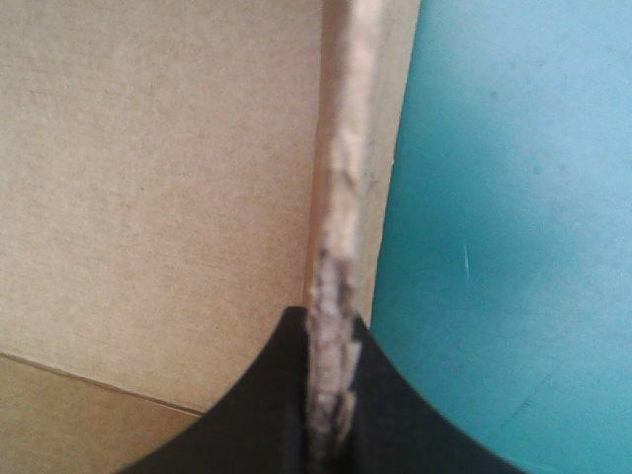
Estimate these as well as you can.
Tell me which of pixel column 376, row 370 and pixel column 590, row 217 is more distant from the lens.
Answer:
pixel column 590, row 217
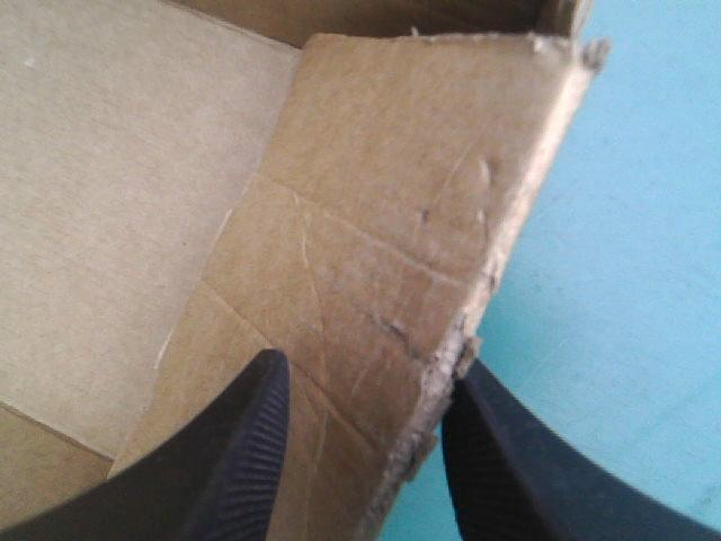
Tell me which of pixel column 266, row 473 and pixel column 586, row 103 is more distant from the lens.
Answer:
pixel column 586, row 103
